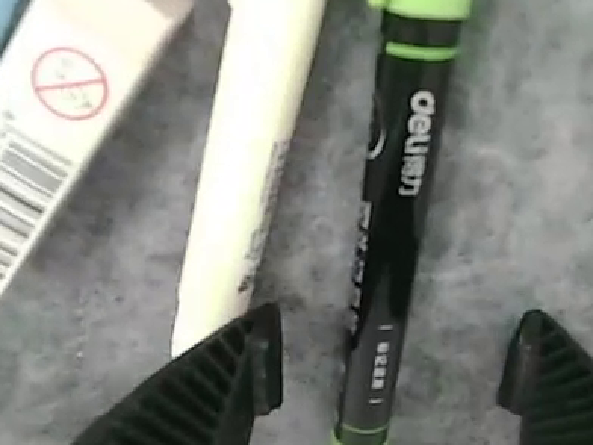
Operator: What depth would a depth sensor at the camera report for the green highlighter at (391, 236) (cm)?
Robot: Around 10.5 centimeters.
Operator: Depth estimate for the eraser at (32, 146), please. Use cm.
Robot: Around 9.9 centimeters.
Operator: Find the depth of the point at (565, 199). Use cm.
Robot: Around 11.0 centimeters.
